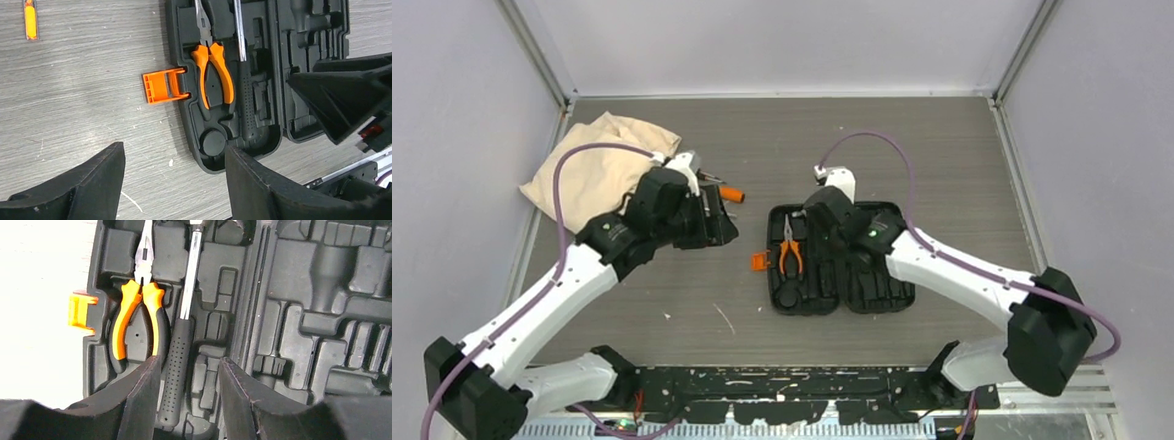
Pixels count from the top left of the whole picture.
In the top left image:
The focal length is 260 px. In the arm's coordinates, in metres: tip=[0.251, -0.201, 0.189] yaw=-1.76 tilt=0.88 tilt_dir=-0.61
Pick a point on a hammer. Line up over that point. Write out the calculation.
Hammer: at (240, 17)
Where the gripper would land: (109, 119)
Gap right in the picture ≈ 0.153 m
Gap up in the picture ≈ 0.125 m
Picture right, in the arm's axes = (cos(yaw), sin(yaw)) = (cos(-1.76), sin(-1.76)) = (-0.188, -0.982)
Picture up, in the arm's axes = (-sin(yaw), cos(yaw)) = (0.982, -0.188)
Move = gap right * picture right + gap up * picture up = 0.153 * (-0.188, -0.982) + 0.125 * (0.982, -0.188) = (0.094, -0.174) m
Goal = tip + move = (0.251, -0.201) + (0.094, -0.174) = (0.345, -0.375) m
Length of the move = sqrt(0.094^2 + (-0.174)^2) = 0.198 m
Lined up before the move (within 0.02 m)? 0.198 >= 0.02, so no
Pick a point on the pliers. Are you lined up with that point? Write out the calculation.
Pliers: at (221, 69)
Where the gripper would land: (109, 119)
Gap right in the picture ≈ 0.133 m
Gap up in the picture ≈ 0.060 m
Picture right, in the arm's axes = (cos(yaw), sin(yaw)) = (cos(-1.76), sin(-1.76)) = (-0.188, -0.982)
Picture up, in the arm's axes = (-sin(yaw), cos(yaw)) = (0.982, -0.188)
Move = gap right * picture right + gap up * picture up = 0.133 * (-0.188, -0.982) + 0.060 * (0.982, -0.188) = (0.034, -0.142) m
Goal = tip + move = (0.251, -0.201) + (0.034, -0.142) = (0.285, -0.343) m
Length of the move = sqrt(0.034^2 + (-0.142)^2) = 0.146 m
Lined up (within 0.02 m)? 0.146 >= 0.02, so no
